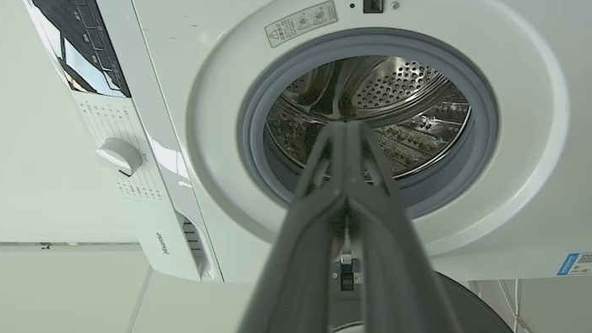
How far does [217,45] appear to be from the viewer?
449mm

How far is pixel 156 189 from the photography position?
0.620 m

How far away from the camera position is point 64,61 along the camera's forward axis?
0.493 m

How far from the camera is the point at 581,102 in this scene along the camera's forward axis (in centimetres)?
45.5

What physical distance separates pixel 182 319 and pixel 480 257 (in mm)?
1052

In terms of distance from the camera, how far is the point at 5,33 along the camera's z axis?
41.55 inches

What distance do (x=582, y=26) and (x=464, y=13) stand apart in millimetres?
125

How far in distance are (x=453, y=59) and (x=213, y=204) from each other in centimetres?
38.6

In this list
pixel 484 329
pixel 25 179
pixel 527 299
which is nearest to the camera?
pixel 484 329

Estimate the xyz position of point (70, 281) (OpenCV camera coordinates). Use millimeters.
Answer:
(-773, 385, 1562)

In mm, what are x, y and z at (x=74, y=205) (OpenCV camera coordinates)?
(-738, 120, 1487)

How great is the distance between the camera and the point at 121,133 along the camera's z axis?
21.92 inches

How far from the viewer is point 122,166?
0.572 metres

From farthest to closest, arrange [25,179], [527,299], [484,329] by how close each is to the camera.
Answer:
[25,179] > [527,299] > [484,329]

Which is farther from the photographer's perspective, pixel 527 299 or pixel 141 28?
pixel 527 299

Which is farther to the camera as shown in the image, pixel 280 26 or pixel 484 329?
pixel 484 329

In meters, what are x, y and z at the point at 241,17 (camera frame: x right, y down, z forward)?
(-0.057, -0.153, 0.415)

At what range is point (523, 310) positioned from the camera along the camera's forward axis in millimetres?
1229

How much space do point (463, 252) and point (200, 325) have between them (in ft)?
3.259

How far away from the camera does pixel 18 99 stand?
3.903ft

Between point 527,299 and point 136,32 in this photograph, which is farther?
point 527,299

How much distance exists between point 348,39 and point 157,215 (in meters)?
0.404
